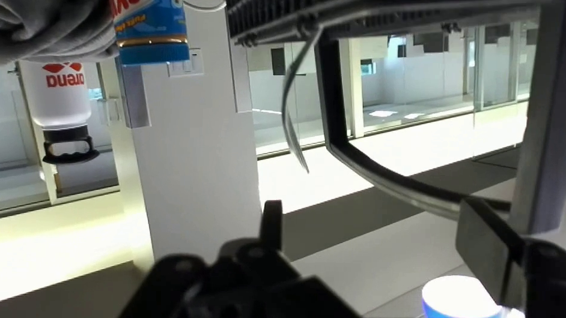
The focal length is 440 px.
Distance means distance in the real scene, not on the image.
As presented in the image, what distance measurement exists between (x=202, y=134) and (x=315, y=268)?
0.876 metres

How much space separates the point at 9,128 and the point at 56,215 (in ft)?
5.592

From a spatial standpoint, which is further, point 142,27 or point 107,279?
point 107,279

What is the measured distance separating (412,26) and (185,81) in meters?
1.649

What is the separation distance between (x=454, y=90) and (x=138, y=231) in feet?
13.647

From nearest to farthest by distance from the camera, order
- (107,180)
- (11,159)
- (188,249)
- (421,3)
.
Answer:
(421,3), (188,249), (107,180), (11,159)

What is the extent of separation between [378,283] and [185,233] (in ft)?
3.686

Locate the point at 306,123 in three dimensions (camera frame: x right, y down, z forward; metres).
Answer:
(0.227, -0.343, 4.332)

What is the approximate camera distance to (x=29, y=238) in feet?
8.662

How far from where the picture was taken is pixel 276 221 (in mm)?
141

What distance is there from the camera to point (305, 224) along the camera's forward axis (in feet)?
8.332

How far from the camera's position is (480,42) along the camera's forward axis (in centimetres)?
470.9

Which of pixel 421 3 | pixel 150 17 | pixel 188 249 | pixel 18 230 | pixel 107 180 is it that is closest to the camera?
pixel 421 3

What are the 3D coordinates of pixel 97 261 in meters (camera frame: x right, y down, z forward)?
(-0.964, 0.532, 2.289)

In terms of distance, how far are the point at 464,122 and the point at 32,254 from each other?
3.876 m

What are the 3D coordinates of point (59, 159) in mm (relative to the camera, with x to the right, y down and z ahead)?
(-367, 1, 733)

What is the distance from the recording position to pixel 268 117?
13.986 ft

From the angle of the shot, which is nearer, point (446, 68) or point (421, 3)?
point (421, 3)

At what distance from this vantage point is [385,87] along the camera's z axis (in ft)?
15.778

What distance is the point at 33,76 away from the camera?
2.177 ft

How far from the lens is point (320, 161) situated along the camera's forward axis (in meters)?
3.742

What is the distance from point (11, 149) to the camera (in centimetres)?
413.8
